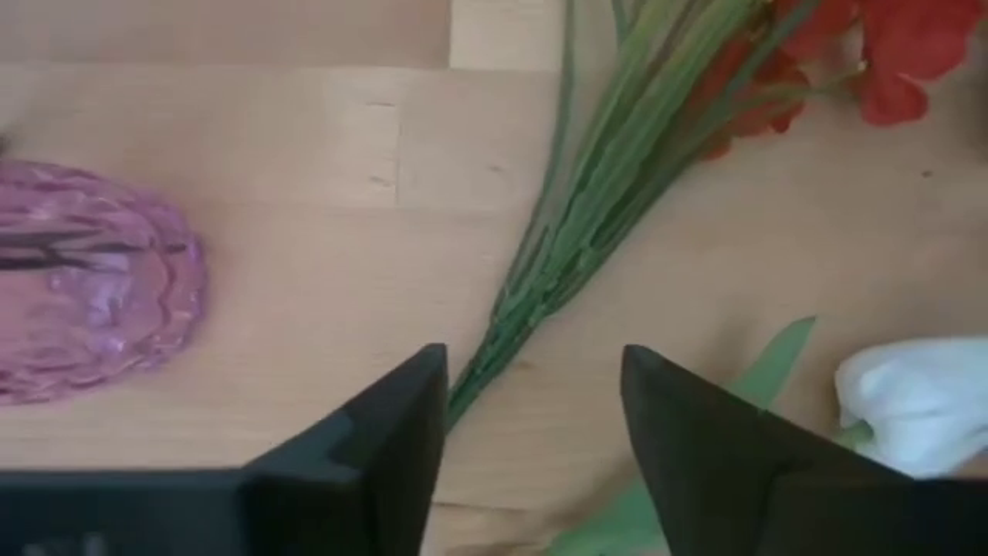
- gripper advance needed to reach the white tulip (centimetres): 2.1
- TCP correction for the white tulip (centimetres; positive means right and up): [10.5, -2.0]
